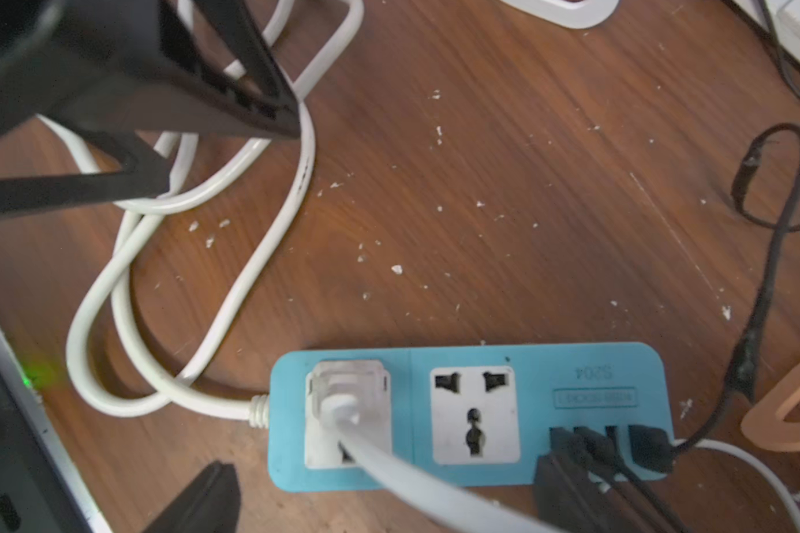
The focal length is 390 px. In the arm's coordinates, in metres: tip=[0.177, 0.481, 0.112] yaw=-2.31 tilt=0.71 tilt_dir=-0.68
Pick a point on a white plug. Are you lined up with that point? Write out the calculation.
White plug: pixel (357, 379)
Going straight down, the gripper lands at: (373, 440)
Offset right in the picture: about -0.006 m
Offset up in the picture: about 0.020 m
Picture right, in the arm's axes = (cos(yaw), sin(yaw)) = (cos(-2.31), sin(-2.31)) = (-0.674, -0.739)
Picture up, in the arm's axes = (-sin(yaw), cos(yaw)) = (0.739, -0.674)
Move = offset right * picture right + offset up * picture up = -0.006 * (-0.674, -0.739) + 0.020 * (0.739, -0.674) = (0.019, -0.009) m
Goal = tip + move = (0.177, 0.481) + (0.019, -0.009) = (0.196, 0.472) m
Distance to move = sqrt(0.019^2 + (-0.009)^2) = 0.021 m
Lined up (within 0.02 m)? 0.021 >= 0.02, so no
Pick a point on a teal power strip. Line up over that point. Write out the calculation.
Teal power strip: pixel (592, 384)
Going straight down, the gripper lands at: (373, 440)
Offset right in the picture: about 0.083 m
Offset up in the picture: about 0.019 m
Picture right, in the arm's axes = (cos(yaw), sin(yaw)) = (cos(-2.31), sin(-2.31)) = (-0.674, -0.739)
Picture up, in the arm's axes = (-sin(yaw), cos(yaw)) = (0.739, -0.674)
Move = offset right * picture right + offset up * picture up = 0.083 * (-0.674, -0.739) + 0.019 * (0.739, -0.674) = (-0.042, -0.074) m
Goal = tip + move = (0.177, 0.481) + (-0.042, -0.074) = (0.135, 0.407) m
Distance to move = sqrt((-0.042)^2 + (-0.074)^2) = 0.085 m
Lined up before the move (within 0.02 m)? 0.085 >= 0.02, so no
